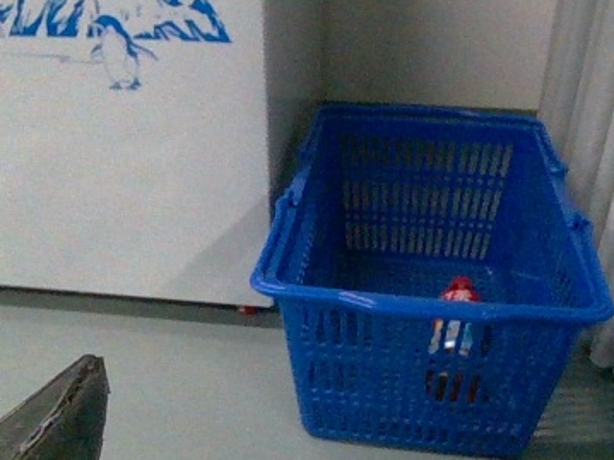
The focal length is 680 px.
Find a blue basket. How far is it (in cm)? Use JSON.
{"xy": [409, 197], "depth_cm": 102.9}
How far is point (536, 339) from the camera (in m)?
0.649
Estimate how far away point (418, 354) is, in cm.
69.8
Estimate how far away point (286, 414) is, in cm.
83.0
